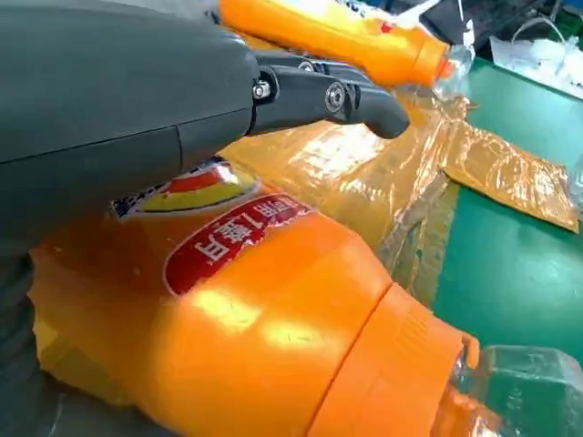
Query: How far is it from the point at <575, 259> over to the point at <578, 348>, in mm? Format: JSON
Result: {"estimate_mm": 66}
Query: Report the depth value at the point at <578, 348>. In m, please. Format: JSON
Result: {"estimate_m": 0.183}
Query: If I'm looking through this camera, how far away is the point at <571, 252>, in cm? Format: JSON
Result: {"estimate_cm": 23.0}
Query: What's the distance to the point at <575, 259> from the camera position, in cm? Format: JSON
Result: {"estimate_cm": 22.7}
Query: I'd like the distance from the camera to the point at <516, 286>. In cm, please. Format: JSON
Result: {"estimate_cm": 20.2}
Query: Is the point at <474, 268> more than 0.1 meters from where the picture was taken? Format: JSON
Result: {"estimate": true}
